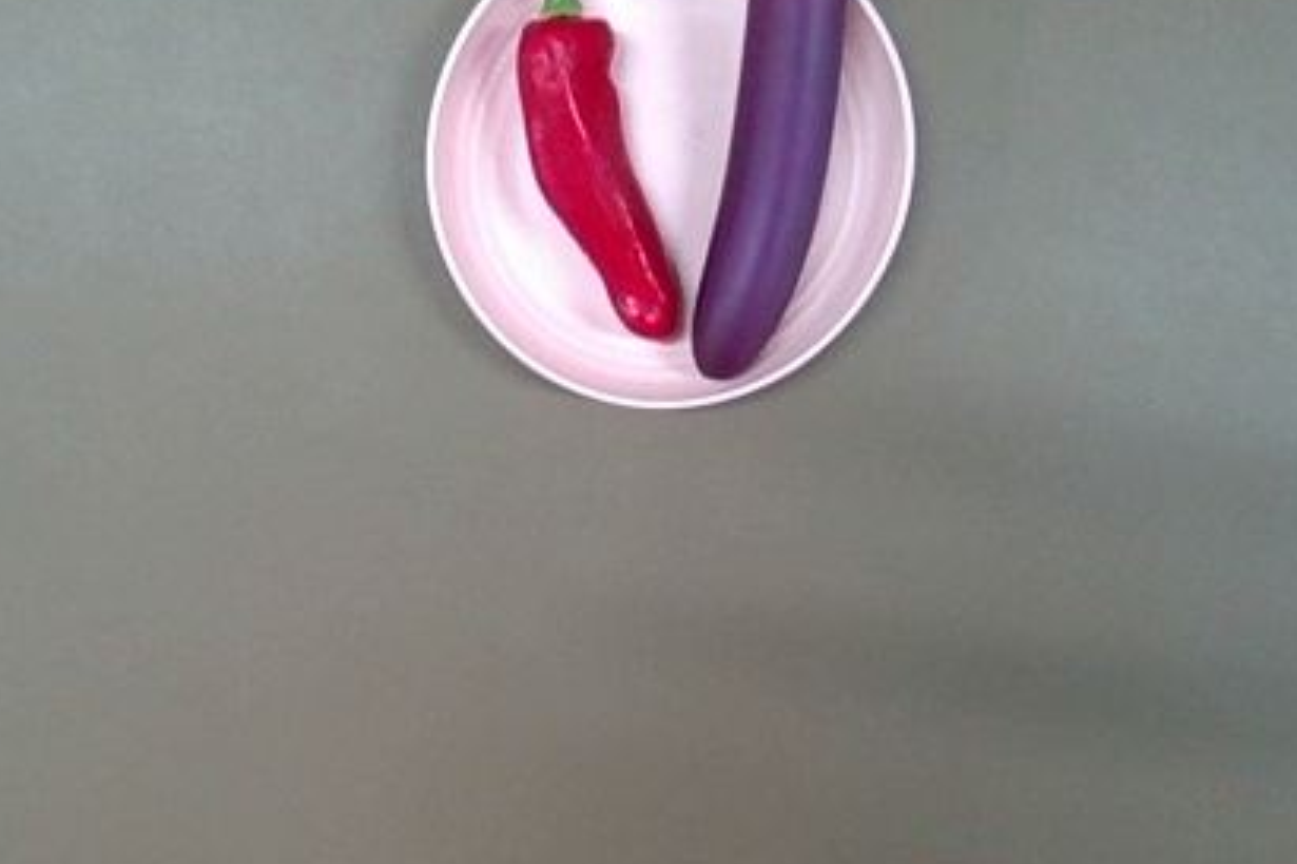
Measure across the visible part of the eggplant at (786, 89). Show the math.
Physical span ≈ 3.6 cm
Edges: (738, 83), (835, 96)
Span in the image = √((835 - 738)² + (96 - 83)²) = 98 px
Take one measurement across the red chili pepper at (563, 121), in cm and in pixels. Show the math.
Physical span ≈ 3.8 cm
Edges: (525, 129), (619, 111)
Span in the image = √((619 - 525)² + (129 - 111)²) = 96 px
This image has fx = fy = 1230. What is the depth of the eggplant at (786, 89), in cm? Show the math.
Distance from the camera = focal length × physical span / span in the image = 1230 × 3.6 / 98 = 45.2 cm
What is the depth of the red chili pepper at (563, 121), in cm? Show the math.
Distance from the camera = focal length × physical span / span in the image = 1230 × 3.8 / 96 = 48.7 cm
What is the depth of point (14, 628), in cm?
58.7
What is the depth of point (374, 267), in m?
0.538
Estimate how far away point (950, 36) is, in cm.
50.6
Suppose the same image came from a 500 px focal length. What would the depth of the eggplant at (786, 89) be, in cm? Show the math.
Distance from the camera = focal length × physical span / span in the image = 500 × 3.6 / 98 = 18.4 cm
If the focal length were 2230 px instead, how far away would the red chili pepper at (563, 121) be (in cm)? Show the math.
Distance from the camera = focal length × physical span / span in the image = 2230 × 3.8 / 96 = 88.3 cm
